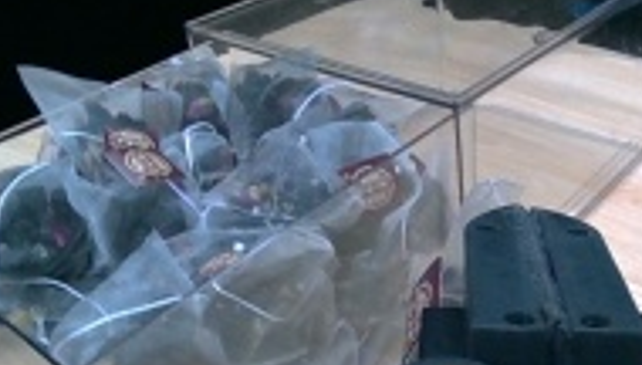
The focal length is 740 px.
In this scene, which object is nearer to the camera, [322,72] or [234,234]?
[234,234]

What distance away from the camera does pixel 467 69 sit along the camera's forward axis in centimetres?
48.5

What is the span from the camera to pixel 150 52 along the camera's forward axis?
1.31m

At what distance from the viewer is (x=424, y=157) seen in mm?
258

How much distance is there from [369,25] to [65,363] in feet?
0.94

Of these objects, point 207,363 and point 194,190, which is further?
point 194,190

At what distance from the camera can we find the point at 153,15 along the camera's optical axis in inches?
51.03

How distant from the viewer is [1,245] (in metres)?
0.26

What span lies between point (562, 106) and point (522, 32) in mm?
133

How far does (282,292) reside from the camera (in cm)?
23.3

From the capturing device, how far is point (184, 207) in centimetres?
26.4

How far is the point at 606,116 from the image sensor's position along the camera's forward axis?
14.05 inches

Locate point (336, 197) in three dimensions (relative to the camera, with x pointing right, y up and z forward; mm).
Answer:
(6, -5, 237)

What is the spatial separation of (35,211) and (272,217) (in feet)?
0.27

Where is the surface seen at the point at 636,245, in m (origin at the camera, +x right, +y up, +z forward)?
(0.157, -0.030, 0.345)

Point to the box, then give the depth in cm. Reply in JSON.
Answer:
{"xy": [562, 59], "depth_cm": 30.4}

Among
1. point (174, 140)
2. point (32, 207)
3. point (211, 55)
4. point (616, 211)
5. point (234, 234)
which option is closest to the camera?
point (234, 234)

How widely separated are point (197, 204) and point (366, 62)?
204mm
